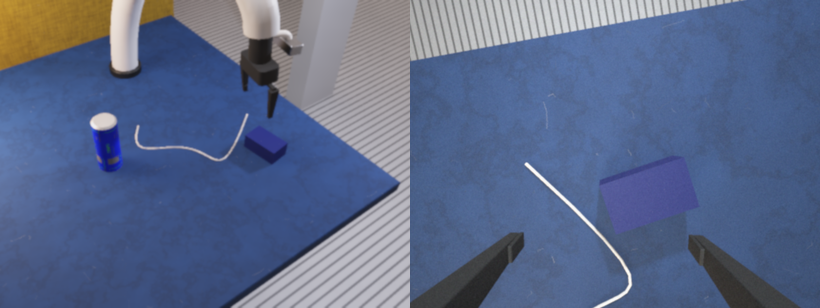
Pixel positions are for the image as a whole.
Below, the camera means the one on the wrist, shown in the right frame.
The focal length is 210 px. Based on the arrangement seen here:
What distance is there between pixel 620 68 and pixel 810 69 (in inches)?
8.20

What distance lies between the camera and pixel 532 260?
9.43 inches

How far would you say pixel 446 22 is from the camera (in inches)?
40.50

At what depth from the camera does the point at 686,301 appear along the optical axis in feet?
0.821

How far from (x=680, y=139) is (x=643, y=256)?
14.2 cm

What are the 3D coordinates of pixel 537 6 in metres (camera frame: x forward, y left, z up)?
(1.048, 0.378, 0.711)

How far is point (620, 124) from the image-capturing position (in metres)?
0.239

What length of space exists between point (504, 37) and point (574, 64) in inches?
41.74

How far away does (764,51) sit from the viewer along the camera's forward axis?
0.244 metres

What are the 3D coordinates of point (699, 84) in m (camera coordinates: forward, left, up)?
(0.242, -0.093, 0.076)

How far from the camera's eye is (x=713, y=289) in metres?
0.251

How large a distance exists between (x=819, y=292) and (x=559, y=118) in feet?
1.201

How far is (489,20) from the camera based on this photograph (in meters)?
1.039

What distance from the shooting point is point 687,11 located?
0.238m

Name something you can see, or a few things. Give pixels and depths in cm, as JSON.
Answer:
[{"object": "block", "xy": [649, 193], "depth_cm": 20.7}]
